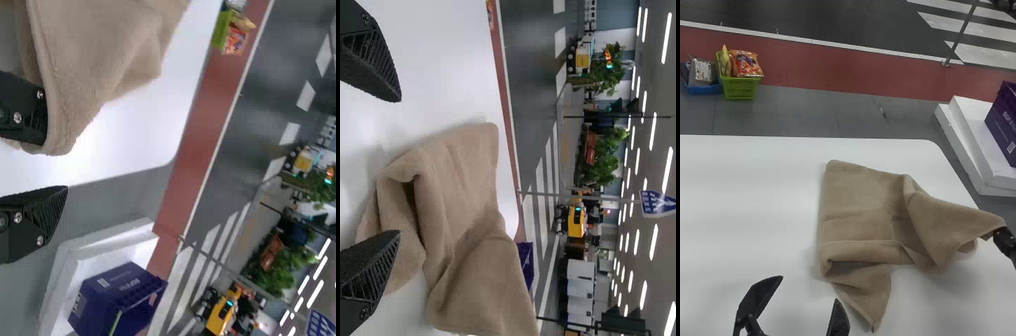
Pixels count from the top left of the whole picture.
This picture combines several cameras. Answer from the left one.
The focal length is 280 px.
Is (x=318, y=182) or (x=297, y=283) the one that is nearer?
(x=318, y=182)

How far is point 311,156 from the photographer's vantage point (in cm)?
802.7

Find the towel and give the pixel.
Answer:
[91, 57]

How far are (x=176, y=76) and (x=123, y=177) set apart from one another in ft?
4.80

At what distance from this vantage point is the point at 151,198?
2.36 m

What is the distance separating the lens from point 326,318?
2.78 metres

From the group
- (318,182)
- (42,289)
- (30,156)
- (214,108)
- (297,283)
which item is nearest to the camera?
(30,156)

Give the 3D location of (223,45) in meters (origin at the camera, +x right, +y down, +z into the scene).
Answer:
(0.365, -0.821, 1.834)

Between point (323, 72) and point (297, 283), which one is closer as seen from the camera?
point (323, 72)

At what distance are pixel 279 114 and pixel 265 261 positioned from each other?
7.44 meters

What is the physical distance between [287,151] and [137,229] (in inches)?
255.92

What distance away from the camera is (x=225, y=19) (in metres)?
1.80

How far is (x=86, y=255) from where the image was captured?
5.316ft

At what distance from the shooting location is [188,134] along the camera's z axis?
244.2 cm

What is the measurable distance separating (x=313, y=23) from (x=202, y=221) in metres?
3.56

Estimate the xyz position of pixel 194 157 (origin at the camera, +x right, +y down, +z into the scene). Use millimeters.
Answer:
(265, -108, 2747)

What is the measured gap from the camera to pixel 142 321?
1916 mm

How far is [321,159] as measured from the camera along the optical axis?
1291.9 centimetres
